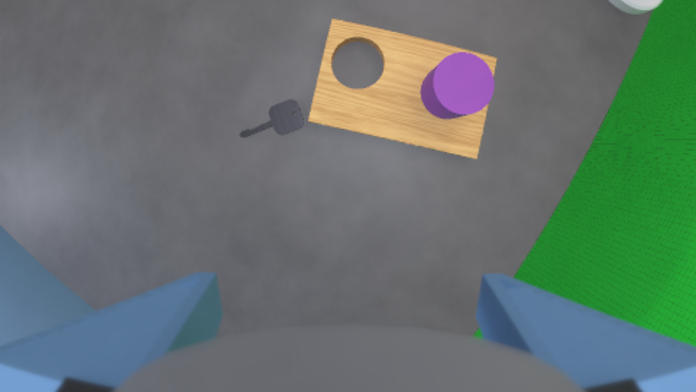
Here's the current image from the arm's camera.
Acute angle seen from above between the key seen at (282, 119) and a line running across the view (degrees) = 21
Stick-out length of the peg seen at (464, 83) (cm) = 6.3
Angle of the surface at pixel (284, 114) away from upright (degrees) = 90
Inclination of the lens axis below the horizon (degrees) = 83
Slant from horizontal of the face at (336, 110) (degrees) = 0
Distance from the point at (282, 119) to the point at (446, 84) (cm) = 15.4
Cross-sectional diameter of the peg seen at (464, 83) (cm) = 4.6
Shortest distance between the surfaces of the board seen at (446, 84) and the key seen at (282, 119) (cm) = 0.5
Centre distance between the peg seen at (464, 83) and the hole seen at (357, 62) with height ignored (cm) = 8.1
